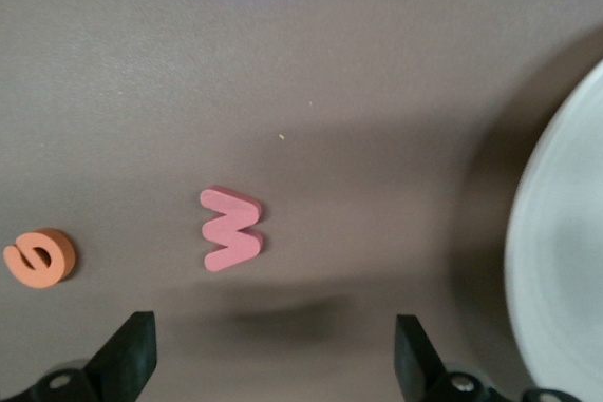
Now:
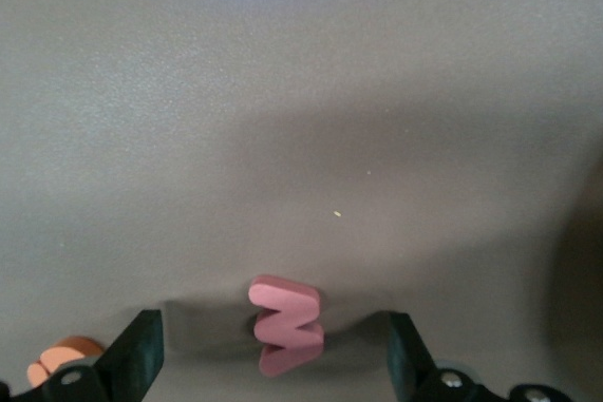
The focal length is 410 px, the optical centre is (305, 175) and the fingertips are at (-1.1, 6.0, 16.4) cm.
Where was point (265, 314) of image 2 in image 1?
[212, 216]
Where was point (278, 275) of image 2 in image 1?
[226, 186]
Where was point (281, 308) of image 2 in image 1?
[226, 212]
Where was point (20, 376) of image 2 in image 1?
out of view
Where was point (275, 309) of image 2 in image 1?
[221, 212]
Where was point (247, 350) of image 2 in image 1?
[195, 245]
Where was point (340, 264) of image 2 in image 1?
[280, 180]
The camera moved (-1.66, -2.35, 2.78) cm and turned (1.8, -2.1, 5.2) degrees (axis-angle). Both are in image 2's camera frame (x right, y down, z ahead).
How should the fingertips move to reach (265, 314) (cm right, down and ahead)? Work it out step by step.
Match in image 1: (212, 216)
Lens distortion: small
Without the rotation = (212, 216) rotated by (-1.8, 2.1, -5.2) degrees = (232, 236)
Shift in y = 236 − 314 = -78 px
Pixels from centre = 236 − 175 = 61 px
Depth = (focal length × move down − pixels from centre × move ahead) / shift = (410 × (-2.35) − 61 × 2.78) / (-78) = (-963.5 − 169.58) / (-78) = -1133.08 / (-78) = 14.5 cm
Right of the camera = (x − centre x) × depth / focal length = (265 − 305) × 14.5 / 410 = -1.4 cm
Down from the camera = (y − centre y) × depth / focal length = (314 − 175) × 14.5 / 410 = 4.9 cm
Offset = (right, down, depth) − fingertips = (-1.4, 4.9, 14.5) − (-1.1, 6.0, 16.4) = (-0.3, -1.1, -1.9) cm
Between the fingers? maybe
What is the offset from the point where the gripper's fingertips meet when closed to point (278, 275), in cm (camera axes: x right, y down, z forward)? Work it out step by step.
Match in image 1: (226, 186)
Lens distortion: small
Without the rotation = (226, 186) rotated by (-1.8, 2.1, -5.2) degrees = (243, 205)
Shift in y = 205 − 275 = -70 px
Pixels from centre = 205 − 175 = 30 px
Depth = (focal length × move down − pixels from centre × move ahead) / shift = (410 × (-2.35) − 30 × 2.78) / (-70) = (-963.5 − 83.4) / (-70) = -1046.9 / (-70) = 15.0 cm
Right of the camera = (x − centre x) × depth / focal length = (278 − 305) × 15.0 / 410 = -1.0 cm
Down from the camera = (y − centre y) × depth / focal length = (275 − 175) × 15.0 / 410 = 3.7 cm
Offset = (right, down, depth) − fingertips = (-1.0, 3.7, 15.0) − (-1.1, 6.0, 16.4) = (0.1, -2.3, -1.4) cm
Between the fingers? no
